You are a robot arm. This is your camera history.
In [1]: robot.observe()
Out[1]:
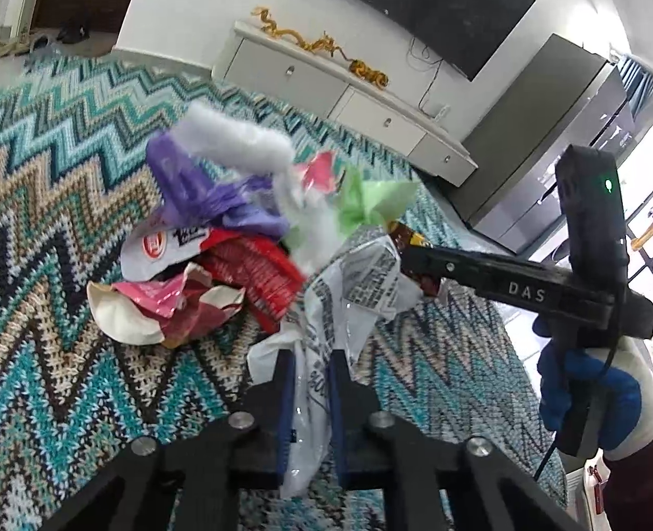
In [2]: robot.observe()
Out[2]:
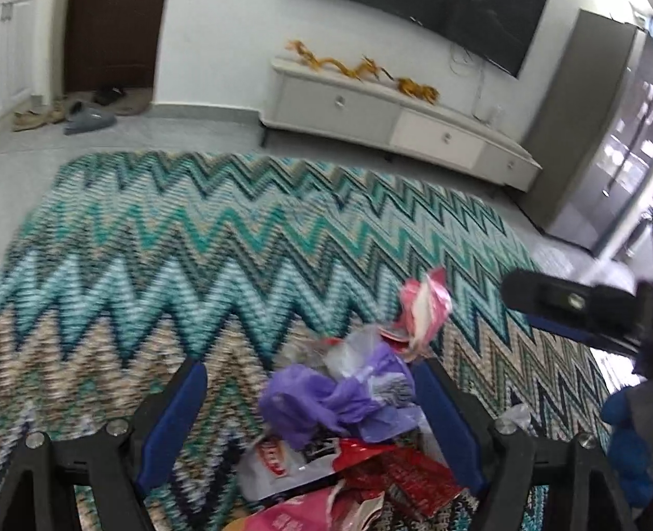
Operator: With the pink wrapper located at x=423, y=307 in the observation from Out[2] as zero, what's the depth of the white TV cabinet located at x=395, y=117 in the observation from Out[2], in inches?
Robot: 50.2
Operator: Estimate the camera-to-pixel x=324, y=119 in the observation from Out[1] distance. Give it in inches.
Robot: 17.6
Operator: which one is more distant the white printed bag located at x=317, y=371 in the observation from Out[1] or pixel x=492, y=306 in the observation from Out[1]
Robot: pixel x=492, y=306 in the observation from Out[1]
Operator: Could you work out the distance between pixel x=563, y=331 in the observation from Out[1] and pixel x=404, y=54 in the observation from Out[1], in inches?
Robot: 79.0
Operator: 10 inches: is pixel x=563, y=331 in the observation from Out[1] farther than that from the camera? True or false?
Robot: False
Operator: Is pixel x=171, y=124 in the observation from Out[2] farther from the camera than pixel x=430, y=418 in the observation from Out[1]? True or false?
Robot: True
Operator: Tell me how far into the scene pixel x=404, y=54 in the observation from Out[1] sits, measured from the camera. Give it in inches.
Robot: 63.2
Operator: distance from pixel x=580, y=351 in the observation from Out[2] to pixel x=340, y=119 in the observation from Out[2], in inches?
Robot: 55.8
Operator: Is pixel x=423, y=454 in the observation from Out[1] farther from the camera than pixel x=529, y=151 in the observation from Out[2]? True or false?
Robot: False
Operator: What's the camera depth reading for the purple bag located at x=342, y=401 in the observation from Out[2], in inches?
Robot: 5.1
